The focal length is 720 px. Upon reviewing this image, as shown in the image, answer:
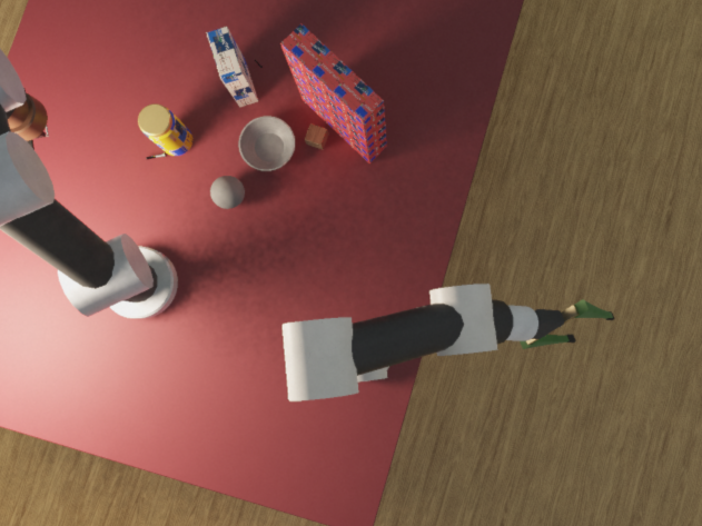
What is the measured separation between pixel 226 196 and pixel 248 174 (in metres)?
0.092

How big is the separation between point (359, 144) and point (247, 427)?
600 millimetres

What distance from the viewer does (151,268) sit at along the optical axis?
1446 mm

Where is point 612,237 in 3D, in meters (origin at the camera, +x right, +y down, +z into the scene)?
(0.835, -0.082, 2.254)

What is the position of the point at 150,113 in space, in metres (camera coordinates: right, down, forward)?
(-0.373, -0.279, 1.380)

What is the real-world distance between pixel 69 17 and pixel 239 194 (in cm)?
54.7

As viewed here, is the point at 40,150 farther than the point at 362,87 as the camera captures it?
Yes

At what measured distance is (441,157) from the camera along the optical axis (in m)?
1.481

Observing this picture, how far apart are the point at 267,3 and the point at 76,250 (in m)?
0.698

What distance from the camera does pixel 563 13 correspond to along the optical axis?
7.700 ft

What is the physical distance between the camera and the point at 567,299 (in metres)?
2.241

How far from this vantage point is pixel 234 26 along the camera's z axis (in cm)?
154.2

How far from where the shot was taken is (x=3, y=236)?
1.523 metres

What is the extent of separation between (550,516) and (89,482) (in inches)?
55.73

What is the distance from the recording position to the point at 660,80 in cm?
230.0

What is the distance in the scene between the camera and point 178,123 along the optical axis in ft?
4.653

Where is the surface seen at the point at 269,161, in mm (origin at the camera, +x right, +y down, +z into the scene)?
(-166, -208, 1499)

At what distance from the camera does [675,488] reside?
2.155 metres

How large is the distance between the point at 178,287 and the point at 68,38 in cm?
58.2
